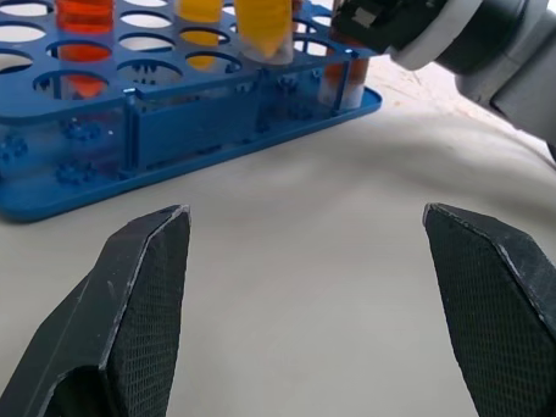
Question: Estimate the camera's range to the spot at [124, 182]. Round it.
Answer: 21 centimetres.

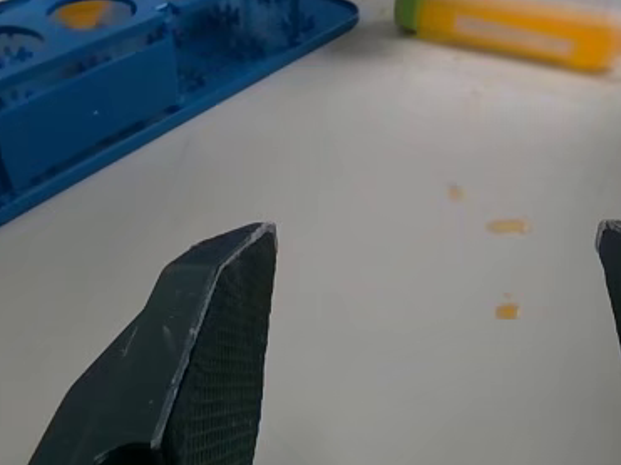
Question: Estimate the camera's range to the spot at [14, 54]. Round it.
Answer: 20 centimetres.

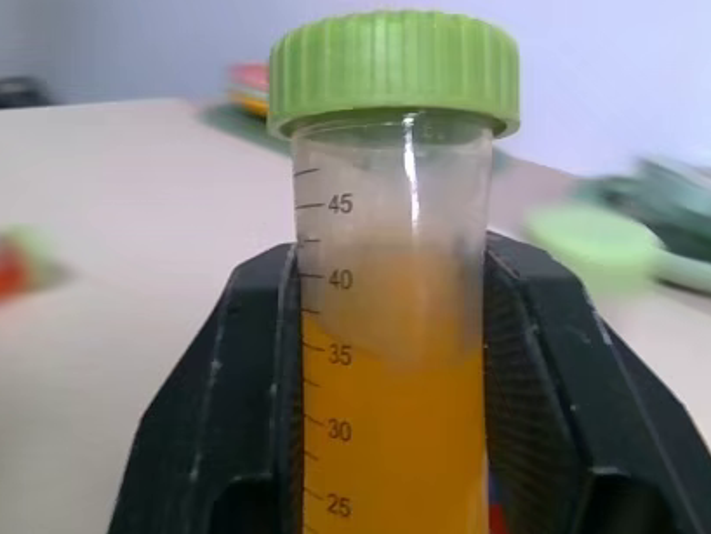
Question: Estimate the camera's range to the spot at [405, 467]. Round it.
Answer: 9 centimetres.

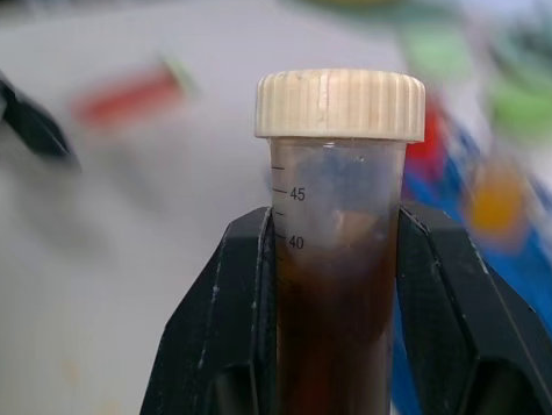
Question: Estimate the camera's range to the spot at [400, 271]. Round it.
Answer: 9 centimetres.

